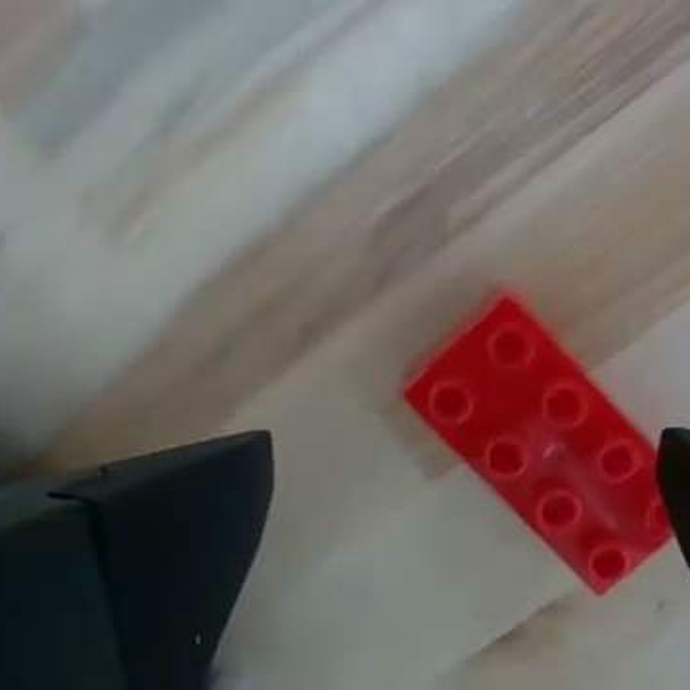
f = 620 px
To be level with the red block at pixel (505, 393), the gripper must still advance 0.023 meters.
For the fingers to line up with the red block, the hand should shift 0.010 meters right.
